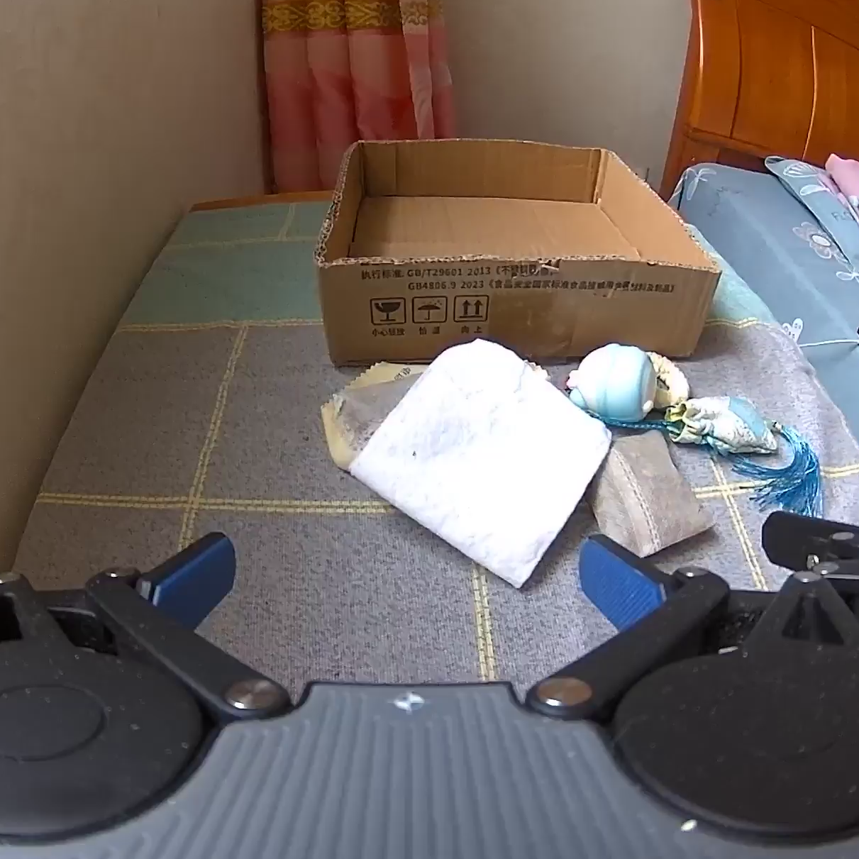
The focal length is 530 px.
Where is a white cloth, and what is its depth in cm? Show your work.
Position in the image: (483, 453)
Endpoints: (406, 395), (573, 509)
Size in pixels = sqrt((573 - 406)^2 + (509 - 395)^2) = 202 px
True size: about 10.1 cm
Depth = focal length * true size / size in pixels = 530 * 10.1 / 202 = 26.5 cm
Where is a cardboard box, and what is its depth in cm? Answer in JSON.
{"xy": [546, 274], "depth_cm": 29.5}
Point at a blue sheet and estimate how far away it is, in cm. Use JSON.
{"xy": [743, 230], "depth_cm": 85.7}
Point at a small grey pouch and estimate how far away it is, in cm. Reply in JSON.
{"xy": [645, 505], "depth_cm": 24.7}
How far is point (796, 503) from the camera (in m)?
0.259
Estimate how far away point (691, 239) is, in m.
0.324
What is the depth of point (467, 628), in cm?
22.7
